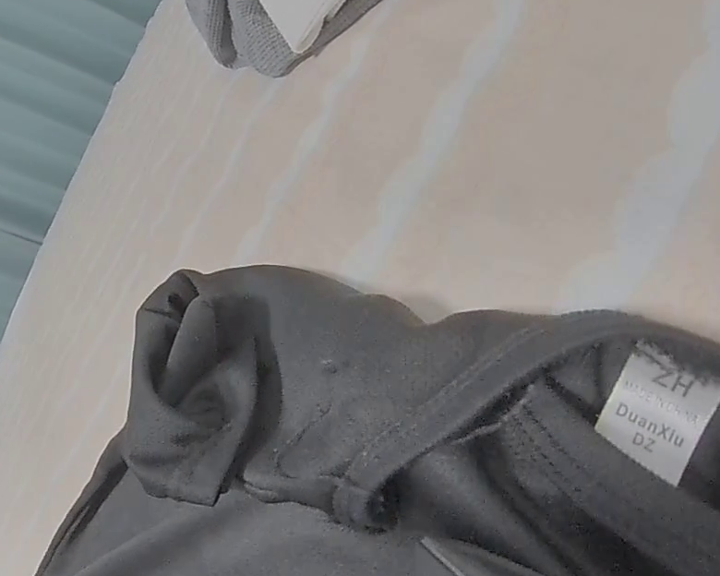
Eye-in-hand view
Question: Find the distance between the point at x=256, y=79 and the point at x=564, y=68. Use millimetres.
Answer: 220 mm

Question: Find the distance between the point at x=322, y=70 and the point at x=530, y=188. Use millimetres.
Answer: 147 mm

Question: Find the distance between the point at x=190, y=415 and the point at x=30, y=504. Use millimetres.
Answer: 372 mm

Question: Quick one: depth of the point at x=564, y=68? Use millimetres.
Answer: 137 mm

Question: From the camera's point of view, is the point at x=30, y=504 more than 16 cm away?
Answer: Yes

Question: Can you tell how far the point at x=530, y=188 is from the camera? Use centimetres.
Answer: 13.3 cm

